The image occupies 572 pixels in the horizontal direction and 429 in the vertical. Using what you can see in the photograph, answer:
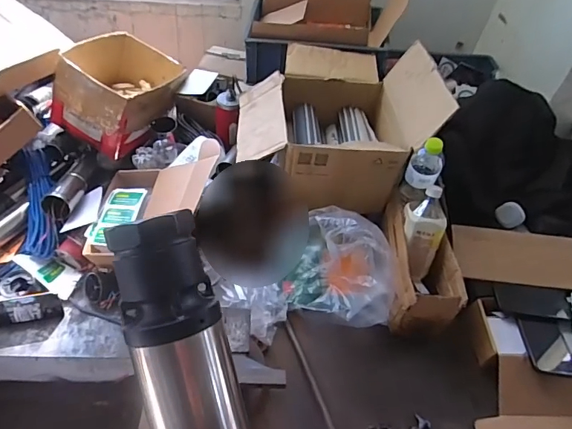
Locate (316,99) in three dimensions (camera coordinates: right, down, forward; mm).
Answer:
(76, -307, 1160)

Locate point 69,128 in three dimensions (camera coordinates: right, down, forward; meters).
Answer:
(-0.615, -0.243, 1.180)

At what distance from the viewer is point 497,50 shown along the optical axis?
62.22 inches

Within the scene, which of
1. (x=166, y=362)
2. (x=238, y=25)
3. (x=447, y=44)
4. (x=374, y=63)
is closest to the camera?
(x=166, y=362)

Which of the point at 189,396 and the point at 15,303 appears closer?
the point at 189,396

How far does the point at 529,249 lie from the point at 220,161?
77.3 cm

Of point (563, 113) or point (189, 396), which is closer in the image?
point (189, 396)

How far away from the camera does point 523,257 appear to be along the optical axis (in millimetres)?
974

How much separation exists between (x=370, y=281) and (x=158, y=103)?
2.633ft

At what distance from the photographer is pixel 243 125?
1065mm

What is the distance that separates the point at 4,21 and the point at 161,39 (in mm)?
509

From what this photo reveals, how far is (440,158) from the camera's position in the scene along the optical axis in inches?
36.06

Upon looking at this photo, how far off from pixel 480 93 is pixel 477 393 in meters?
0.739

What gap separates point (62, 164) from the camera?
4.113ft

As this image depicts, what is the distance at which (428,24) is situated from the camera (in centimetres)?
171.5

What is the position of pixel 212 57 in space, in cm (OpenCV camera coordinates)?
(-25.0, -52.2, 141.9)

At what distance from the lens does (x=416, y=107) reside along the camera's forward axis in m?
0.968

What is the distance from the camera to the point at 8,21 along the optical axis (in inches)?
50.91

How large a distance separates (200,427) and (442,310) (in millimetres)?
684

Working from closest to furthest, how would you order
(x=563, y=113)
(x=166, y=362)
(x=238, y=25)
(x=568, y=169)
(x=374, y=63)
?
1. (x=166, y=362)
2. (x=568, y=169)
3. (x=374, y=63)
4. (x=563, y=113)
5. (x=238, y=25)

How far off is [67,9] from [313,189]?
1.175 metres

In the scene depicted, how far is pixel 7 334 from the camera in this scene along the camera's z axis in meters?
0.972

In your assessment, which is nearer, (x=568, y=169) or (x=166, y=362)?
(x=166, y=362)
